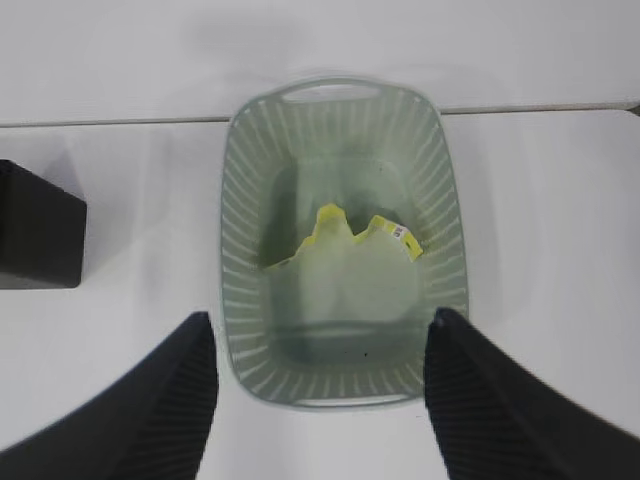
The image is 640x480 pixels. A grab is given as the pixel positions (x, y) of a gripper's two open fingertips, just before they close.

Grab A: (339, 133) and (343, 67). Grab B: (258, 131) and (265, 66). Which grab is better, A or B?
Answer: A

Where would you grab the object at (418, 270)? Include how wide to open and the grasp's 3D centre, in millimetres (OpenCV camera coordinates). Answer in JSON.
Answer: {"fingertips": [[320, 194], [320, 267]], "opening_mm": 59, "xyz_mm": [-1, 7, 390]}

